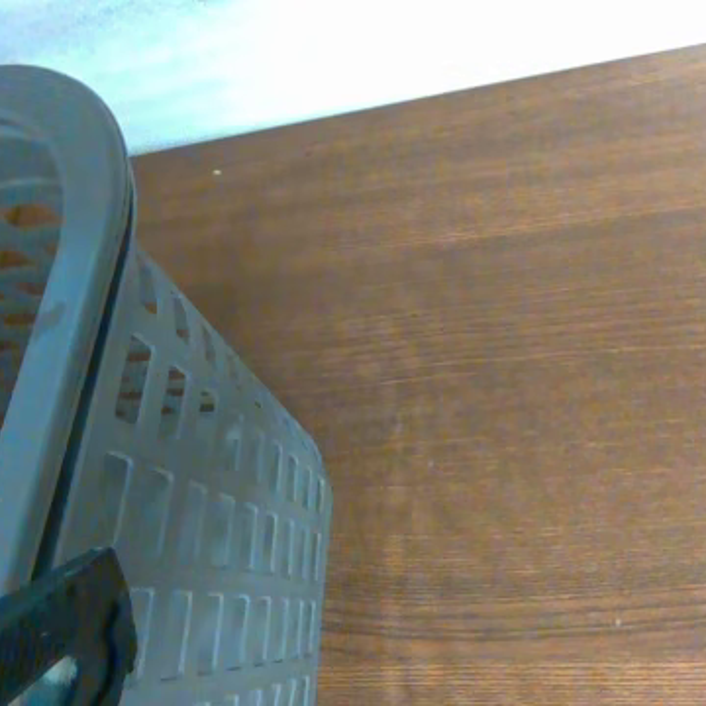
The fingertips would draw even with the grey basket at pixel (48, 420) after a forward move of 4.9 cm.
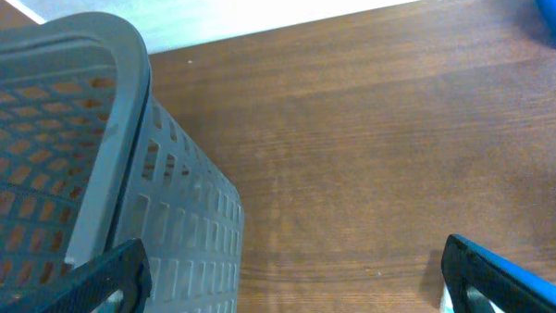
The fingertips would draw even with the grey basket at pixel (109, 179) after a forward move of 5.0 cm.
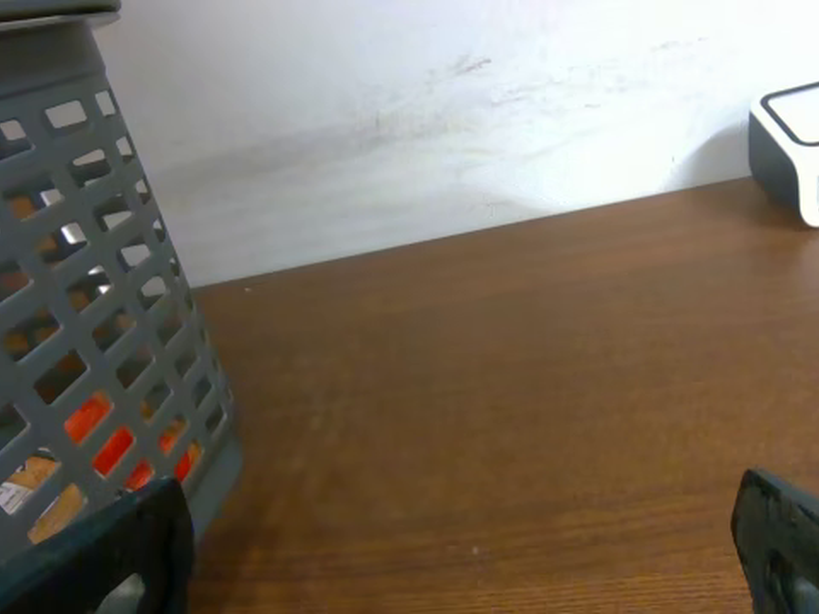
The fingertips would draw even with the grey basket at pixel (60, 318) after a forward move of 14.4 cm.
